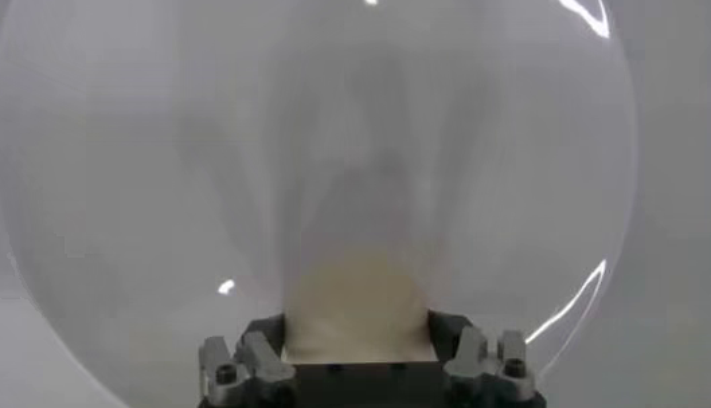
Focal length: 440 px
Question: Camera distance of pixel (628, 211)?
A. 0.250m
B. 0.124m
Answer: A

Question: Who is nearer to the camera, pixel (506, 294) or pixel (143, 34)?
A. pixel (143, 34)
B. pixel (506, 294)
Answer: A

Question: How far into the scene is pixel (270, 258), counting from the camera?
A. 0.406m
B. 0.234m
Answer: B

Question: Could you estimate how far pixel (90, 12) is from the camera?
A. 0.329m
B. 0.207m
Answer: B

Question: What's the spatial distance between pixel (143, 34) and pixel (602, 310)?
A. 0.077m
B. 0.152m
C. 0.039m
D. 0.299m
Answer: D

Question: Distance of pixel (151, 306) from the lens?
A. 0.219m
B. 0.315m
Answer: A

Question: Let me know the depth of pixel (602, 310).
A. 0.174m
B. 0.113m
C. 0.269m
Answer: C

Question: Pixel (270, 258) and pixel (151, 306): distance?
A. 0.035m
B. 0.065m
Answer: B

